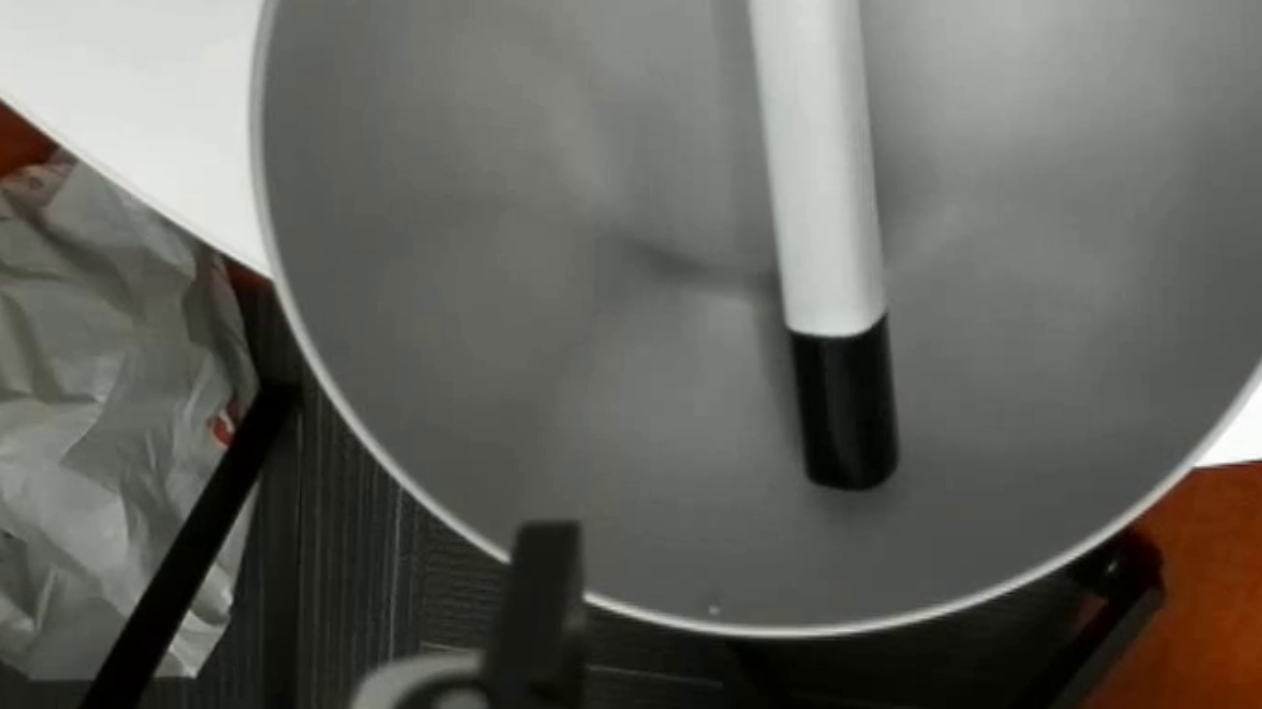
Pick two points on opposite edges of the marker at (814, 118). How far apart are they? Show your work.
Actual size ≈ 1.9 cm
Edges: (763, 124), (868, 113)
Size in the image = √((868 − 763)² + (124 − 113)²) = 106 px
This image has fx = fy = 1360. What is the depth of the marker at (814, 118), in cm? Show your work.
Depth = focal length × actual size ÷ size in the image = 1360 × 1.9 ÷ 106 = 24.4 cm
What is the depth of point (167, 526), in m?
1.01
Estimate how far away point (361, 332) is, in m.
0.24
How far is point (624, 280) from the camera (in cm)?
29.0
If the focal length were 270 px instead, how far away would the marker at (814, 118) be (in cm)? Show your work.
Depth = focal length × actual size ÷ size in the image = 270 × 1.9 ÷ 106 = 4.8 cm
